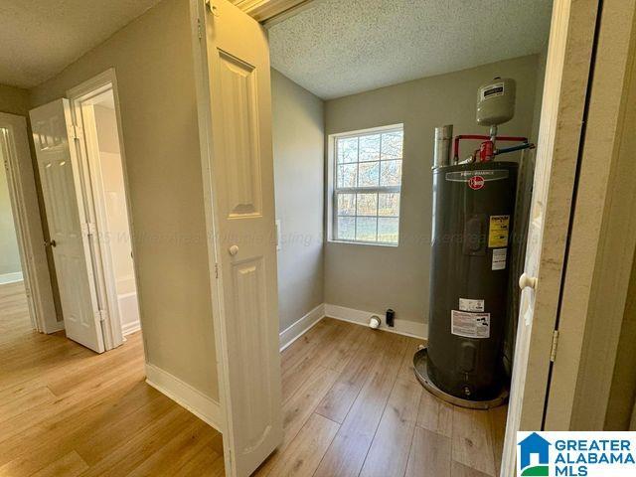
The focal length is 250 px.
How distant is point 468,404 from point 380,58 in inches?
96.8

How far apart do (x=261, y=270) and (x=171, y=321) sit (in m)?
0.94

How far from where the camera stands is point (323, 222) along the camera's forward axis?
2.78 meters

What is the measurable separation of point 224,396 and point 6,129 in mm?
3130

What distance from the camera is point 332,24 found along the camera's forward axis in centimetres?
149

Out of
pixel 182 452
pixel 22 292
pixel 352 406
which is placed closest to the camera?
pixel 182 452

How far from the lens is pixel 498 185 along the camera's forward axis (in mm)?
1391

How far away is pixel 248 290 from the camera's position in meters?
1.07

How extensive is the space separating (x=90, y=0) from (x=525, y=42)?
8.32 feet

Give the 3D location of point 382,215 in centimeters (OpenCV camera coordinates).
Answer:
(65, -24, 253)

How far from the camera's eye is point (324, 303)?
2885mm

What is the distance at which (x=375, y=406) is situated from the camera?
1604 mm

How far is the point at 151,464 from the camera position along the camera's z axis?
1.26 m

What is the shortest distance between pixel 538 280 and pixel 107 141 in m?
3.44

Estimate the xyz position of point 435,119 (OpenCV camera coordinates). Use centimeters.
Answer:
(100, -101, 211)

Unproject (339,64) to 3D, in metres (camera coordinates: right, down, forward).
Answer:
(0.16, -1.34, 1.91)

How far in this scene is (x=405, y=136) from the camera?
224cm

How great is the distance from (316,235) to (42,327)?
9.55 ft

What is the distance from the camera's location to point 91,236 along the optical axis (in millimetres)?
2035

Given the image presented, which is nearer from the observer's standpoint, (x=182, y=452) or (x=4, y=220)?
(x=182, y=452)

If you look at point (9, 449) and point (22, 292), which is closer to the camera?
point (9, 449)

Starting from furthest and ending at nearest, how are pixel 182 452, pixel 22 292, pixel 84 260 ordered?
pixel 22 292, pixel 84 260, pixel 182 452

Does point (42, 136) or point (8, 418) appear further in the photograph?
point (42, 136)
